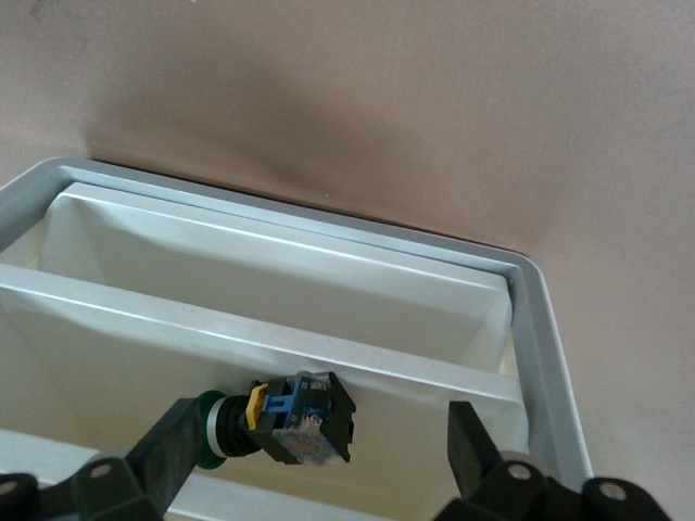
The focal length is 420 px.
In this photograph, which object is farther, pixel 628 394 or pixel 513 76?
pixel 628 394

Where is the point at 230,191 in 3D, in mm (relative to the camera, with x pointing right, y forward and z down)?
(-69, 240, -42)

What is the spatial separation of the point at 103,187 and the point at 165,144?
0.044 metres

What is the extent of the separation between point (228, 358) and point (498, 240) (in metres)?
0.155

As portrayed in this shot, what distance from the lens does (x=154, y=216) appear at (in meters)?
0.233

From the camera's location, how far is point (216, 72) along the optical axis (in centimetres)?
19.7

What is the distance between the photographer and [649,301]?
0.789ft

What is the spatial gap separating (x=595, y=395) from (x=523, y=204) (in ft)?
0.605

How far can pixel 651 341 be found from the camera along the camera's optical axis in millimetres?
262

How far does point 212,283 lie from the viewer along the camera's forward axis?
26.5 cm

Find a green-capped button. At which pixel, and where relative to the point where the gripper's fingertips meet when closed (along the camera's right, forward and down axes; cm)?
(286,418), offset (-1.9, 2.4, 0.7)

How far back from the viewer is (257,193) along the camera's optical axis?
9.57 inches

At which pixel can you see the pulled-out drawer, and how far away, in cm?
(325, 230), 23.2 cm

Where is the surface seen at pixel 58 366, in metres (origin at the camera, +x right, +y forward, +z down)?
(-0.158, 0.225, 0.055)

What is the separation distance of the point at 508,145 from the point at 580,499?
5.83 inches

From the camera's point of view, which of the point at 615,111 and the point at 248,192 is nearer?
the point at 615,111

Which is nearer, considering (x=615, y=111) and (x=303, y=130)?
(x=615, y=111)

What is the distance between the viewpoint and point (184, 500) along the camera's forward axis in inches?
5.38

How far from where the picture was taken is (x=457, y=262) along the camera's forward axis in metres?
0.231
